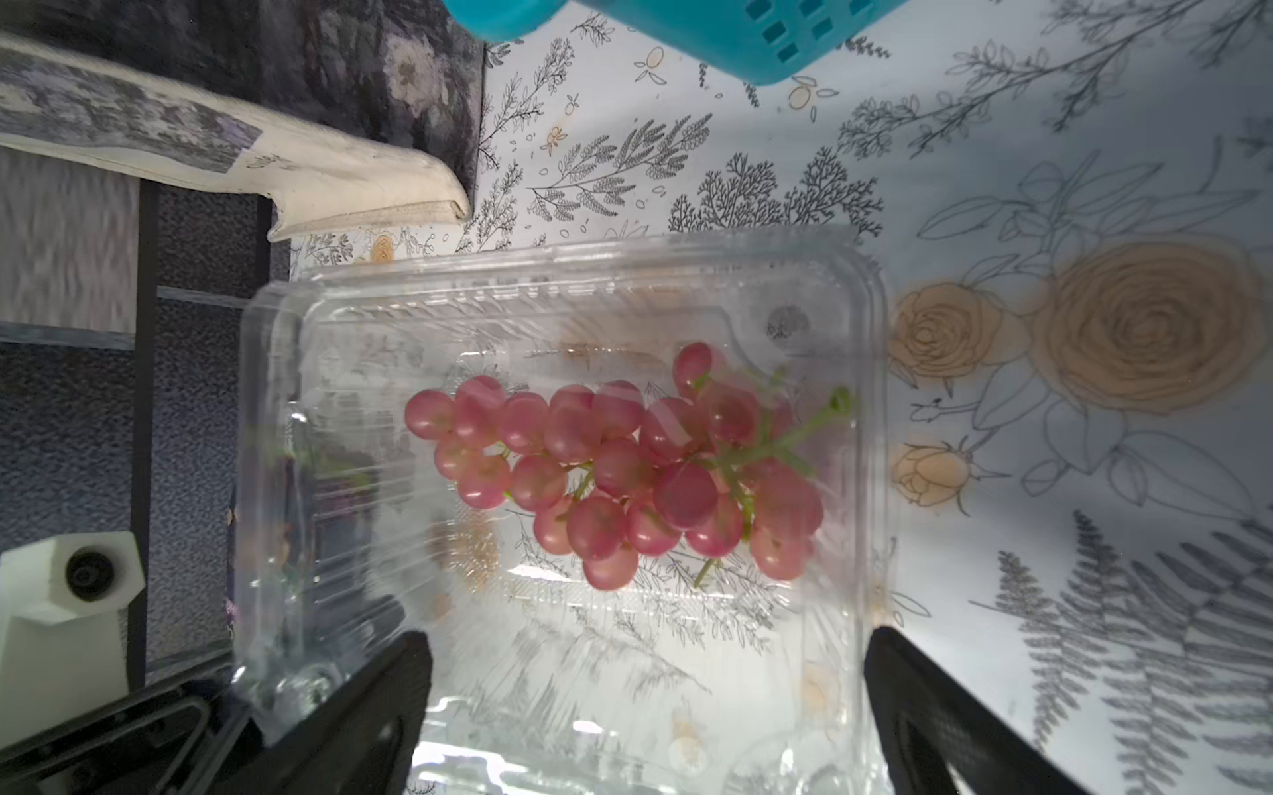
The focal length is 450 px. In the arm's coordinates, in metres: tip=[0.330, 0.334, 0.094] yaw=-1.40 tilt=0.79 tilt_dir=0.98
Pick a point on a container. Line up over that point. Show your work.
Container: pixel (669, 686)
Where the gripper would land: (777, 564)
Gap right in the image ≈ -0.047 m
Gap up in the image ≈ -0.056 m
Image right, in the arm's axes = (cos(yaw), sin(yaw)) = (cos(-1.40), sin(-1.40)) = (0.170, -0.985)
Image up, in the arm's axes = (-sin(yaw), cos(yaw)) = (0.985, 0.170)
Move = gap right × image right + gap up × image up = -0.047 × (0.170, -0.985) + (-0.056) × (0.985, 0.170) = (-0.063, 0.037) m
New position = tip + move = (0.330, 0.334) + (-0.063, 0.037) = (0.267, 0.371) m
Distance to move = √((-0.063)² + 0.037²) = 0.073 m
Lined up already (within 0.02 m)? 0.073 ≥ 0.02, so no
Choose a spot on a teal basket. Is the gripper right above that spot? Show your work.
Teal basket: pixel (758, 40)
Where the gripper would land: (777, 564)
Gap right in the image ≈ 0.010 m (as if seen from straight overhead; perspective puts the point's pixel left of the landing spot)
Gap up in the image ≈ 0.151 m
Image right, in the arm's axes = (cos(yaw), sin(yaw)) = (cos(-1.40), sin(-1.40)) = (0.170, -0.985)
Image up, in the arm's axes = (-sin(yaw), cos(yaw)) = (0.985, 0.170)
Move = gap right × image right + gap up × image up = 0.010 × (0.170, -0.985) + 0.151 × (0.985, 0.170) = (0.150, 0.016) m
New position = tip + move = (0.330, 0.334) + (0.150, 0.016) = (0.480, 0.350) m
Distance to move = √(0.150² + 0.016²) = 0.151 m
Lined up (within 0.02 m)? 0.151 ≥ 0.02, so no
